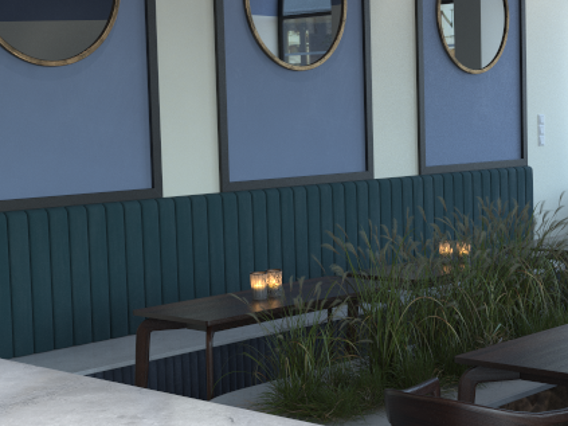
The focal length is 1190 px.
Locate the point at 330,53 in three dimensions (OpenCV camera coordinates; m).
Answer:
(0.29, -0.99, 7.40)

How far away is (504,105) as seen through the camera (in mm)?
8765

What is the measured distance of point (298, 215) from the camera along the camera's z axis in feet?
23.6

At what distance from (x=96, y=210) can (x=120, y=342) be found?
679 millimetres

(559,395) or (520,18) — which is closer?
(559,395)

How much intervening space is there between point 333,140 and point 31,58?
2188mm

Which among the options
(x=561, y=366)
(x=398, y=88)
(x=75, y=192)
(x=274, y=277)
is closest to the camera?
(x=561, y=366)

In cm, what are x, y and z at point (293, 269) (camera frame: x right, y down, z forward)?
(6, 34, 718)

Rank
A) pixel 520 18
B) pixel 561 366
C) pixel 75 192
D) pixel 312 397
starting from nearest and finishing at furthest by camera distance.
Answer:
pixel 561 366 < pixel 312 397 < pixel 75 192 < pixel 520 18

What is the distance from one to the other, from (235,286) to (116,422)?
4877mm

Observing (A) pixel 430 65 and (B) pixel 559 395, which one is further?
(A) pixel 430 65

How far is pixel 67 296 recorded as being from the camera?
6.09m

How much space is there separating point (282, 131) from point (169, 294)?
1.28m

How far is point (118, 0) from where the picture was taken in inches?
248

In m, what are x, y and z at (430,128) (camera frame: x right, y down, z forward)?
(1.01, -0.58, 8.16)

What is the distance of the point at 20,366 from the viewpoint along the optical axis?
2.47m

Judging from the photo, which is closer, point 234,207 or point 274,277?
point 274,277

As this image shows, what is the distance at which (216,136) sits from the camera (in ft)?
22.4

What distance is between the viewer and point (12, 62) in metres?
5.91

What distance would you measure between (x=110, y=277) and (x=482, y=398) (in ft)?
7.85

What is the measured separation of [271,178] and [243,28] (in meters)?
0.89

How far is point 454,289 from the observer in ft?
16.4

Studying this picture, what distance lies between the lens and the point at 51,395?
219 cm
